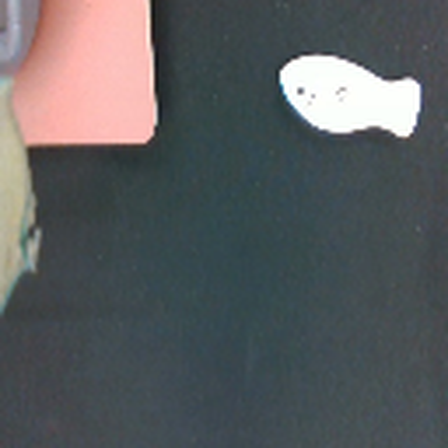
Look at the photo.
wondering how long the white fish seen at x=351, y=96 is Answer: Approximately 9.1 centimetres.
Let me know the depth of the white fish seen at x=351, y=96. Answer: Estimated at 28.6 centimetres.
